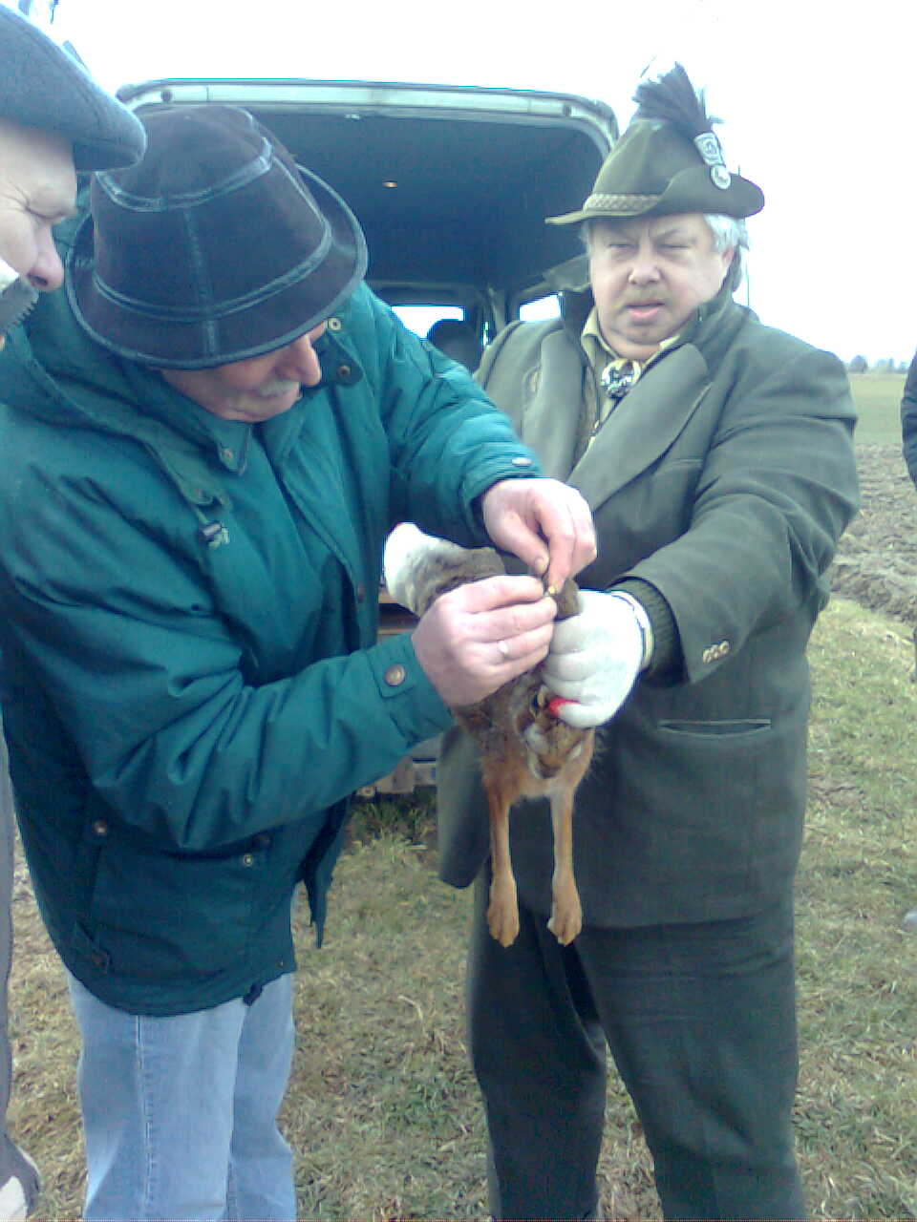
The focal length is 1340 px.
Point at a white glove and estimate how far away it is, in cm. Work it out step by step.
Position in the image: (598, 657)
Endpoints: (570, 725), (623, 592)
Size in pixels = sqrt((623 - 570)^2 + (725 - 592)^2) = 143 px
Actual size: about 15.2 cm
Depth = focal length * actual size / size in pixels = 1340 * 15.2 / 143 = 142.4 cm
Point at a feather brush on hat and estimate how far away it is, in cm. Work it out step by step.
Position in the image: (684, 116)
Endpoints: (655, 79), (730, 176)
Size in pixels = sqrt((730 - 655)^2 + (176 - 79)^2) = 123 px
Actual size: about 15.4 cm
Depth = focal length * actual size / size in pixels = 1340 * 15.4 / 123 = 167.8 cm
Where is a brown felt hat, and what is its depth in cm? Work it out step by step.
Position in the image: (212, 244)
Endpoints: (68, 282), (349, 210)
Size in pixels = sqrt((349 - 68)^2 + (282 - 210)^2) = 290 px
Actual size: about 27.7 cm
Depth = focal length * actual size / size in pixels = 1340 * 27.7 / 290 = 128.0 cm
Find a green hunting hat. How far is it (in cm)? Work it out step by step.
Position in the image: (667, 161)
Endpoints: (549, 218), (718, 139)
Size in pixels = sqrt((718 - 549)^2 + (218 - 139)^2) = 187 px
Actual size: about 23.3 cm
Depth = focal length * actual size / size in pixels = 1340 * 23.3 / 187 = 167.0 cm
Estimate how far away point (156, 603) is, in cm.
131.8
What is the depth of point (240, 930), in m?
1.48
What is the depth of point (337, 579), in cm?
147.2
